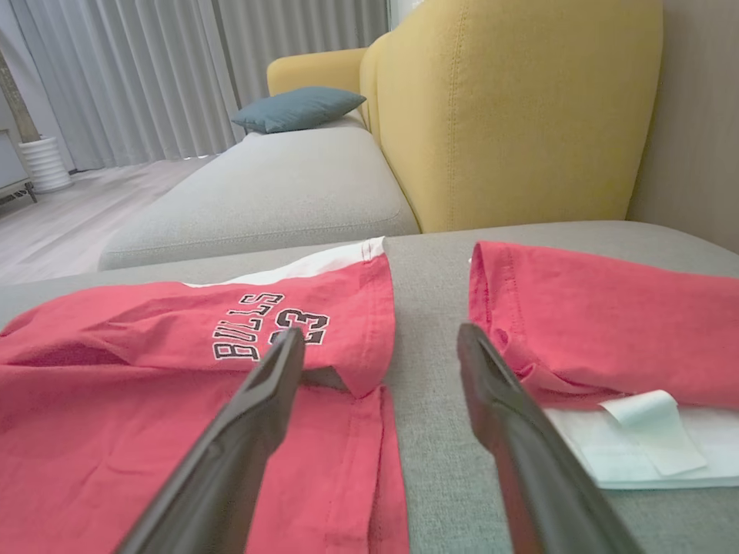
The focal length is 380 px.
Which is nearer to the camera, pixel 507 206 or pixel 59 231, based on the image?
pixel 507 206

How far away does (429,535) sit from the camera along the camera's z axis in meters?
0.151

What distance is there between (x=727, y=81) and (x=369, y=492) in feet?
1.949

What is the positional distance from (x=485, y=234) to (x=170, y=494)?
0.425 metres

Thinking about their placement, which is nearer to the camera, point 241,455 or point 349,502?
point 241,455

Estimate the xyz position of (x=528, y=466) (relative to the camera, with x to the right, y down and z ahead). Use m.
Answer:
(0.028, 0.034, 0.064)

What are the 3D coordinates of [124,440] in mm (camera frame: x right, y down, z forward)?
(-124, 82, 184)

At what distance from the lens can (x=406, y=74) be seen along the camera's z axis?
0.739 meters

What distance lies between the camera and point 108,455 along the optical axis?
17.9 centimetres

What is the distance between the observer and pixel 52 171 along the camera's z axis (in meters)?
2.863

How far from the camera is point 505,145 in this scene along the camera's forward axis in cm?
52.1

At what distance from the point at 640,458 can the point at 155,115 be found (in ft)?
13.587

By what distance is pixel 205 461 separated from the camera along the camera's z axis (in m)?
0.065

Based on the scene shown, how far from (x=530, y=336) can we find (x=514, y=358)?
2.8cm

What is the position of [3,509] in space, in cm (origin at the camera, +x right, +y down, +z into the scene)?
(-16.8, 10.6, 15.9)

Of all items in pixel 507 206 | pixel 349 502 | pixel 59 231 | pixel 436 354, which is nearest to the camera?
pixel 349 502

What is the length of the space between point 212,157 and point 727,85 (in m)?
3.777

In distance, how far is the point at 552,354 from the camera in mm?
187

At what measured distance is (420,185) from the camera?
66.5 cm

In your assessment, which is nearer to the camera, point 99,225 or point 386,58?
point 386,58

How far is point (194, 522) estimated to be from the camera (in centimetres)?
5.5

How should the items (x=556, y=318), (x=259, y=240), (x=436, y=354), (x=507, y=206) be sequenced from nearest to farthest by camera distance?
1. (x=556, y=318)
2. (x=436, y=354)
3. (x=507, y=206)
4. (x=259, y=240)

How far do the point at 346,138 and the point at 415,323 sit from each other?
112.5 centimetres
